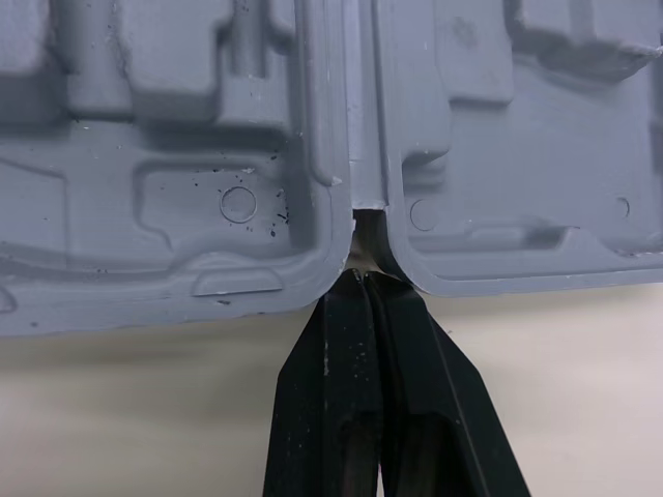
Camera-to-point at (197, 391) range? I need it in cm. Format: JSON
Answer:
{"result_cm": 8.1}
Give me the direct distance from the point at (244, 308) to the point at (206, 93). I need it in cm. Format: JSON
Answer:
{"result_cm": 4.2}
I'd like the distance from the camera to the point at (421, 252). I need it in cm. Format: JSON
Answer:
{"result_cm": 9.5}
Depth reading at the point at (163, 439)? I need it in cm. Format: JSON
Answer:
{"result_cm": 8.0}
